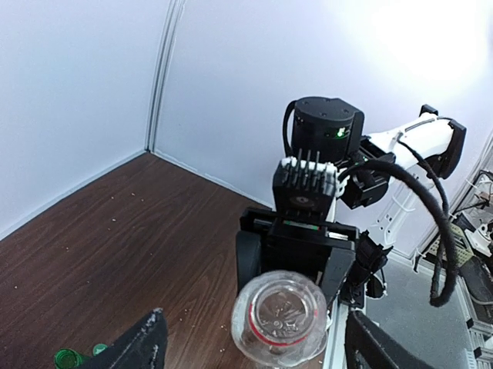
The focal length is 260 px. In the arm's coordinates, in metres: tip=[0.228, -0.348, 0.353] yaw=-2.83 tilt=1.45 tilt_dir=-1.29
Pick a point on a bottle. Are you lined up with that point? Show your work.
Bottle: at (290, 330)
Spot straight below the gripper: below the picture
Gap right in the picture ≈ 0.023 m
Gap up in the picture ≈ 0.013 m
Picture right, in the arm's axes = (cos(yaw), sin(yaw)) = (cos(-2.83), sin(-2.83)) = (-0.952, -0.307)
Picture up, in the arm's axes = (-sin(yaw), cos(yaw)) = (0.307, -0.952)
Move = gap right · picture right + gap up · picture up = 0.023 · (-0.952, -0.307) + 0.013 · (0.307, -0.952) = (-0.018, -0.019) m
New position = tip + move = (0.228, -0.348) + (-0.018, -0.019) = (0.210, -0.367) m
Distance to move = √((-0.018)² + (-0.019)²) = 0.026 m
Lined up (within 0.02 m)? 0.026 ≥ 0.02, so no
